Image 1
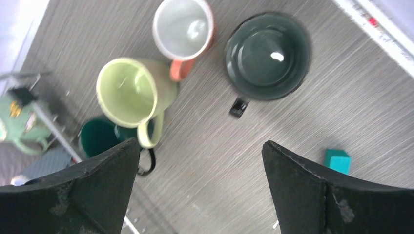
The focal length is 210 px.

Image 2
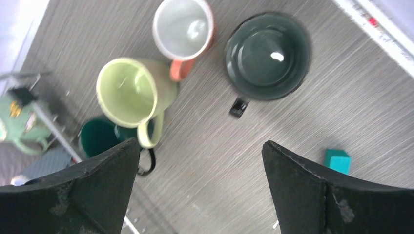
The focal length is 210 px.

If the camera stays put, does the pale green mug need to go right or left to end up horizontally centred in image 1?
right
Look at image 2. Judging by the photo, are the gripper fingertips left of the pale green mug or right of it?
right
